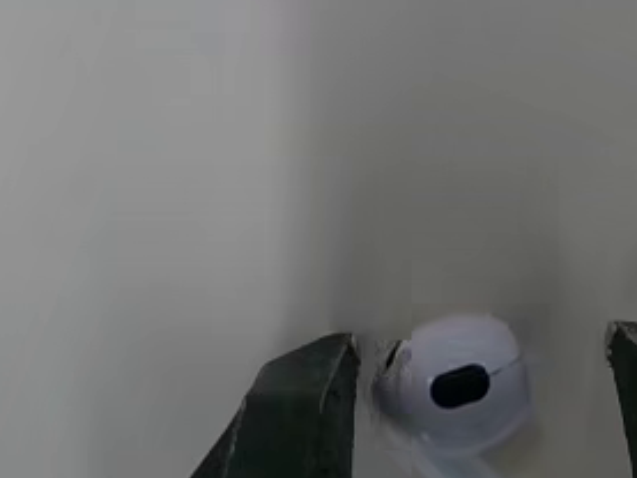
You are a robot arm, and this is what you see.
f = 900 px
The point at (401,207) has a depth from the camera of 94 millimetres.
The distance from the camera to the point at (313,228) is 95 millimetres.
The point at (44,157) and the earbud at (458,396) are 48 millimetres apart.
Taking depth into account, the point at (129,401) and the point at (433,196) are 40 millimetres apart.
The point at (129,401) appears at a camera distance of 100 millimetres.
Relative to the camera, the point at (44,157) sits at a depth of 92 millimetres.
